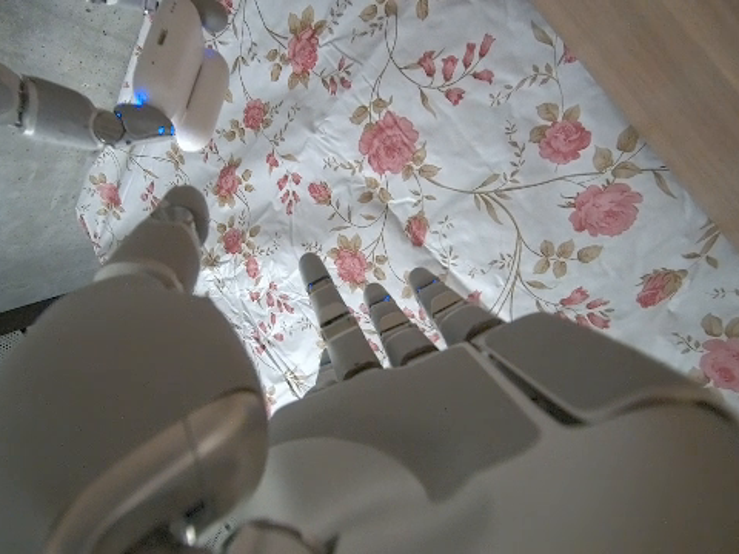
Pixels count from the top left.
| depth reading for point 276,106 | 561 mm |
| point 516,117 to point 639,110 depth separation | 76 mm |
| distance from camera to point 672,140 | 370 mm |
| point 337,116 z-depth | 521 mm |
| point 345,93 distance to camera | 510 mm |
| point 656,37 camera distance | 287 mm |
| measured distance point 672,140 to point 639,110 | 40 mm |
